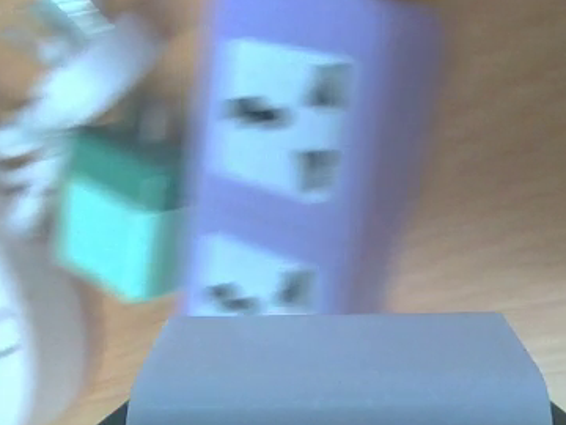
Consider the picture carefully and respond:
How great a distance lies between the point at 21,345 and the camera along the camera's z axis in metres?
0.221

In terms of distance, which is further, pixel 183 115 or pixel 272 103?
pixel 183 115

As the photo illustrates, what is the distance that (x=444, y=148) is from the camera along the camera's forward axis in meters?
0.156

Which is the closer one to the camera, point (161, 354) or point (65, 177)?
point (161, 354)

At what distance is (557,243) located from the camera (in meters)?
0.144

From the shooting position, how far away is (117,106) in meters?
0.202

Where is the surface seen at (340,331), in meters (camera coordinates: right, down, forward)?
(0.008, 0.016, 0.085)

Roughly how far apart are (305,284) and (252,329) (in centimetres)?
6.4

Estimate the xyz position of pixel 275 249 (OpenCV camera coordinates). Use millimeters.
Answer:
(-1, 9, 153)

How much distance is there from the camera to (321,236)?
0.475 ft

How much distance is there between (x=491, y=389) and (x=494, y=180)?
0.090 metres

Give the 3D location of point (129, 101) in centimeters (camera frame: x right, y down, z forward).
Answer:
(-4.9, -3.6, 20.6)

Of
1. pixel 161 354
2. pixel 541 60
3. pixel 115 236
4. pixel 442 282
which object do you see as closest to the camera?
pixel 161 354

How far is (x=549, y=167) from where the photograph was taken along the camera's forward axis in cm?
14.2

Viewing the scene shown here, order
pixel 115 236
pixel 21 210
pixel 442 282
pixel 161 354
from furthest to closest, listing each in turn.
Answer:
pixel 21 210 → pixel 115 236 → pixel 442 282 → pixel 161 354

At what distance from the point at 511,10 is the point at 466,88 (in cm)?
2.1

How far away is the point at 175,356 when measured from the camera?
0.079m

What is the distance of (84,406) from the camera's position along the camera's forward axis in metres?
0.257

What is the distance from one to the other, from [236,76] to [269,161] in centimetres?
2.2

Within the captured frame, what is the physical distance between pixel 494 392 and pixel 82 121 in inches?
5.91

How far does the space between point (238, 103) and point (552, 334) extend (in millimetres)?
96

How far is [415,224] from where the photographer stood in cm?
16.3

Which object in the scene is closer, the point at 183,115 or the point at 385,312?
the point at 385,312
